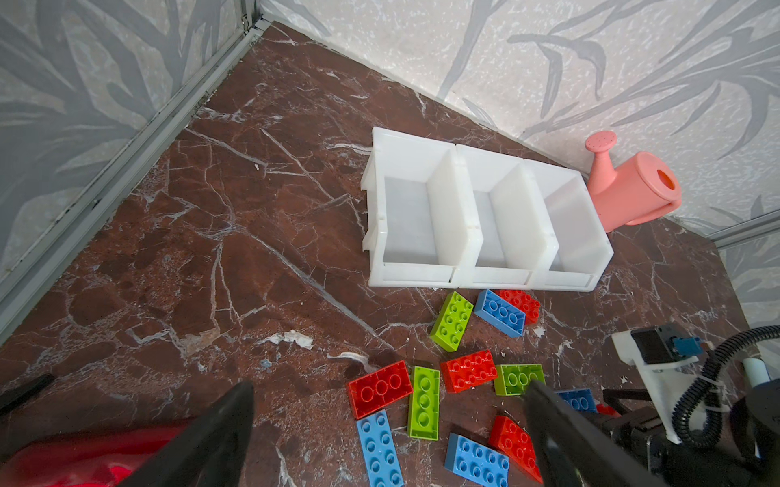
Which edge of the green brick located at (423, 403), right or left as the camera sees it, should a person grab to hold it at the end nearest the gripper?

left

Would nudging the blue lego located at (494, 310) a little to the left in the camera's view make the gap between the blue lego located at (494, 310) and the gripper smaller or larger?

smaller

